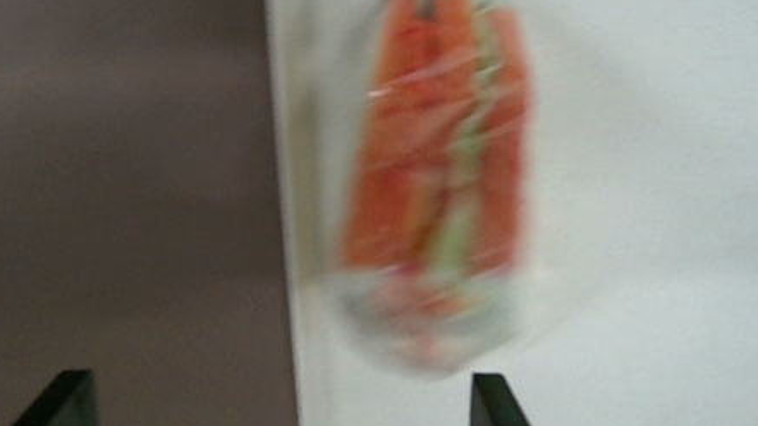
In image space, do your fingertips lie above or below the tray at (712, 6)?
The fingertips appear below the tray at (712, 6) in the frame.
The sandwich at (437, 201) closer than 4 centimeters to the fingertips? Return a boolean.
False
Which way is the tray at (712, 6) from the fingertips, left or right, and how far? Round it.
Probably 13 centimeters right.
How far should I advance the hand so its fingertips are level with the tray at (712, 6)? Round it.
Around 7 centimeters forward.
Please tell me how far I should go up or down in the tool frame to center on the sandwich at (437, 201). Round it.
Go 3 centimeters up.
